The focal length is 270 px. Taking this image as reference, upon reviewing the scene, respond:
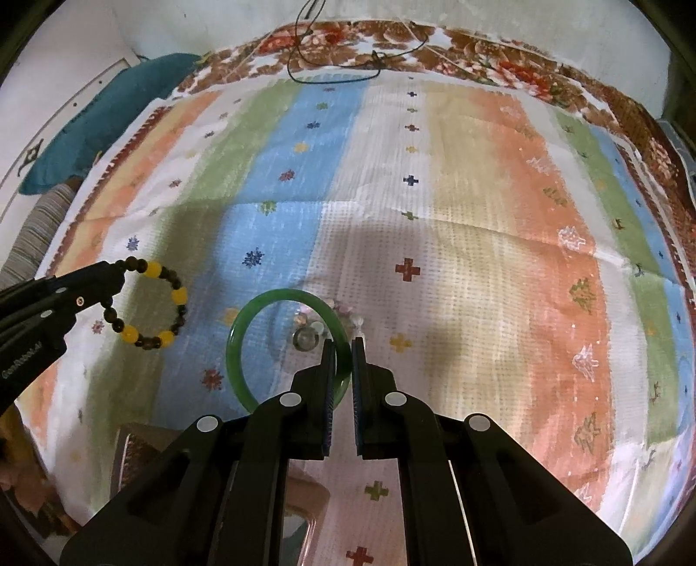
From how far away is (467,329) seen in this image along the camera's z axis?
0.190m

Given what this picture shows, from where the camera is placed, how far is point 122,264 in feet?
0.408

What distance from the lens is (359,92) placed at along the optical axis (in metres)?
0.379

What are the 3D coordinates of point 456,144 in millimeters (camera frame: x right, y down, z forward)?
(143, -182, 294)

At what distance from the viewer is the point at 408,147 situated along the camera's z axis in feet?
0.964

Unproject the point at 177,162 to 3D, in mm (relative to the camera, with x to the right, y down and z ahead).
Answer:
(-278, -201, 341)

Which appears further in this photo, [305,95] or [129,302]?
[305,95]

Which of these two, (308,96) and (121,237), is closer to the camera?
(121,237)

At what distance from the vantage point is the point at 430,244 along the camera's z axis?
0.225 metres

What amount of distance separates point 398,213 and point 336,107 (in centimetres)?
24.9

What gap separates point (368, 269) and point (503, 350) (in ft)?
0.426

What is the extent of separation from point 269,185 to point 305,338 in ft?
0.610

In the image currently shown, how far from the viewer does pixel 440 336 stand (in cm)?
19.1

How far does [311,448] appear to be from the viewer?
0.065 metres

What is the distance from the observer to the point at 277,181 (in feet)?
0.937

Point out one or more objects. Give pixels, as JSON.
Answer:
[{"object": "bracelet", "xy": [150, 305]}, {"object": "green bangle", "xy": [240, 330]}]

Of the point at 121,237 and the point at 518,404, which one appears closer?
the point at 518,404

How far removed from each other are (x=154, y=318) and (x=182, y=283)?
0.049 metres
